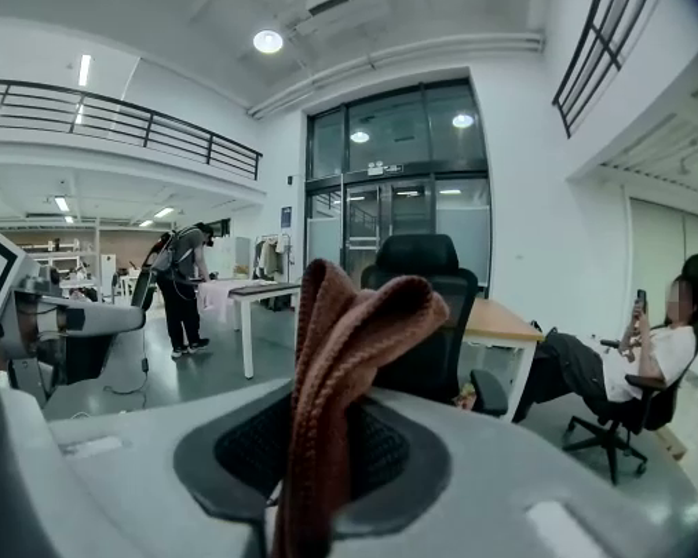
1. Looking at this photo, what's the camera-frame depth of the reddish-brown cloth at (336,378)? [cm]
7.3 cm
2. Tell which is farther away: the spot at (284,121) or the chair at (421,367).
the spot at (284,121)
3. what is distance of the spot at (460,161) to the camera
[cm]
300.6 cm
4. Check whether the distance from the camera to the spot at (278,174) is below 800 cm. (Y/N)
Y
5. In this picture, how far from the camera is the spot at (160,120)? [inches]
86.9 in
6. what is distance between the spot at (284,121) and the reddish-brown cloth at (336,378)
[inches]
219.3 in
